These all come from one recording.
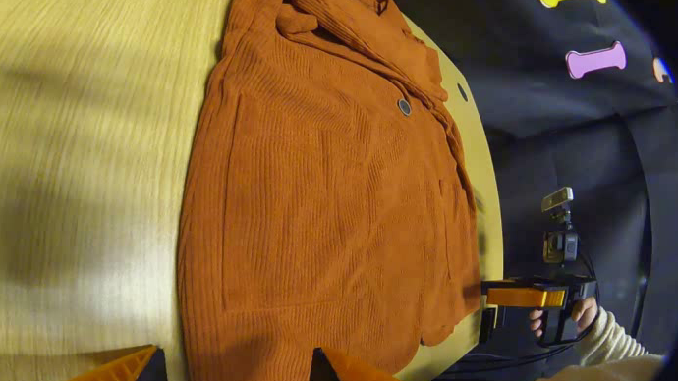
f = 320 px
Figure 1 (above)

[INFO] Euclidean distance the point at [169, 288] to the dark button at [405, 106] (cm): 32.7
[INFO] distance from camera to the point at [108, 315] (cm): 10.0
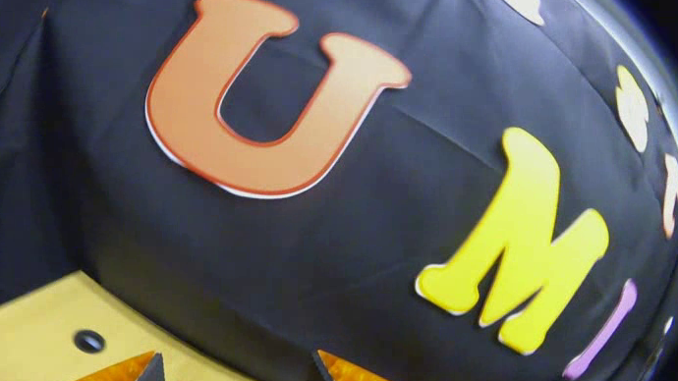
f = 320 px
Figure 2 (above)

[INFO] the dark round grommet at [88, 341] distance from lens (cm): 33.9
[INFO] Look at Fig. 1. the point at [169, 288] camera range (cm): 12.6
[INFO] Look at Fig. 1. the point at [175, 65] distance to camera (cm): 15.1
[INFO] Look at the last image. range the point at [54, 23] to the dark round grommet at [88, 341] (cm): 63.9
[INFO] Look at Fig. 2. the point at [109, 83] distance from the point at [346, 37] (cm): 33.5
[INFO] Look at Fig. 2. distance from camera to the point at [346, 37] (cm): 38.9
